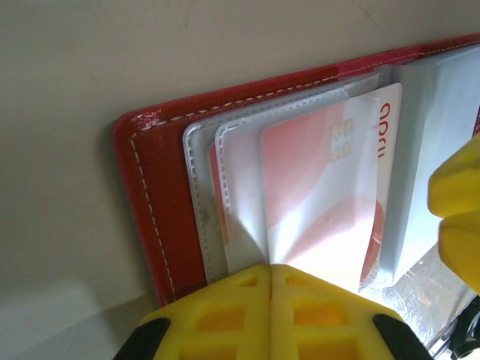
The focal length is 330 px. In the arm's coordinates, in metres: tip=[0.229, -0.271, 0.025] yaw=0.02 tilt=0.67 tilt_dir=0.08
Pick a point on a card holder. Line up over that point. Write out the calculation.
Card holder: at (154, 202)
Where the gripper would land: (254, 265)
Error right in the image ≈ -0.027 m
Error up in the image ≈ 0.036 m
Image right, in the arm's axes = (cos(yaw), sin(yaw)) = (cos(0.02), sin(0.02)) = (1.000, 0.020)
Image up, in the arm's axes = (-sin(yaw), cos(yaw)) = (-0.020, 1.000)
Move = error right · image right + error up · image up = -0.027 · (1.000, 0.020) + 0.036 · (-0.020, 1.000) = (-0.028, 0.035) m
Target = tip + move = (0.229, -0.271) + (-0.028, 0.035) = (0.201, -0.236) m
Distance to move = √((-0.028)² + 0.035²) = 0.045 m
Already lined up (within 0.02 m)? 0.045 ≥ 0.02, so no
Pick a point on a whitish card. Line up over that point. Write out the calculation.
Whitish card: at (320, 186)
Where the gripper would land: (254, 265)
Error right in the image ≈ 0.018 m
Error up in the image ≈ 0.026 m
Image right, in the arm's axes = (cos(yaw), sin(yaw)) = (cos(0.02), sin(0.02)) = (1.000, 0.020)
Image up, in the arm's axes = (-sin(yaw), cos(yaw)) = (-0.020, 1.000)
Move = error right · image right + error up · image up = 0.018 · (1.000, 0.020) + 0.026 · (-0.020, 1.000) = (0.017, 0.026) m
Target = tip + move = (0.229, -0.271) + (0.017, 0.026) = (0.246, -0.245) m
Distance to move = √(0.017² + 0.026²) = 0.031 m
Already lined up (within 0.02 m)? 0.031 ≥ 0.02, so no
